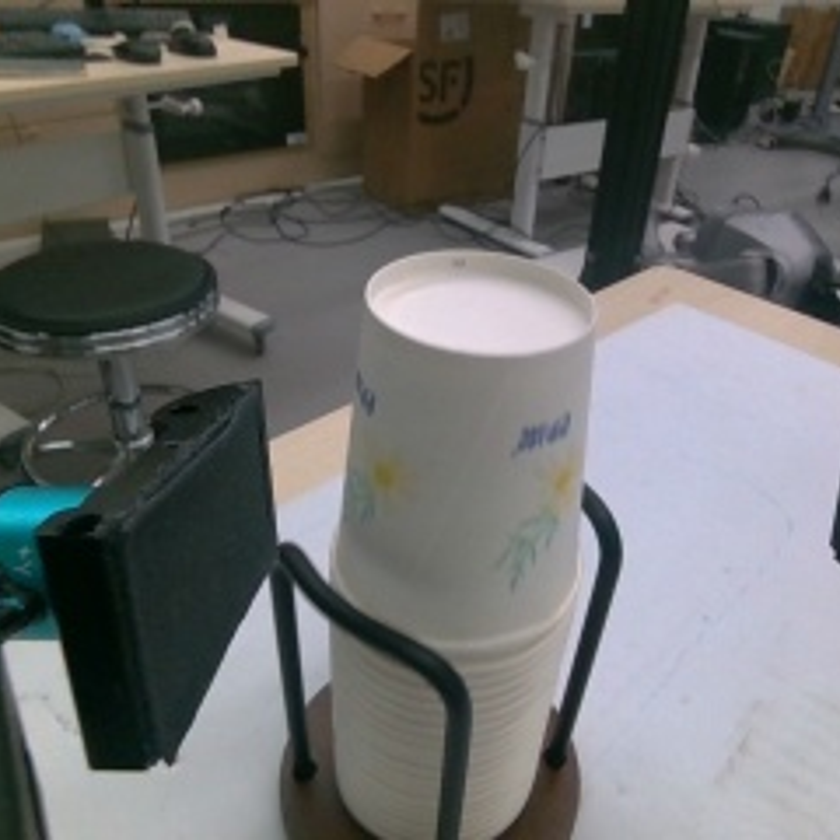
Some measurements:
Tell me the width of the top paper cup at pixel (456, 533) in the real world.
5.4 cm

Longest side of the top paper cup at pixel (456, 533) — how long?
9.6 cm

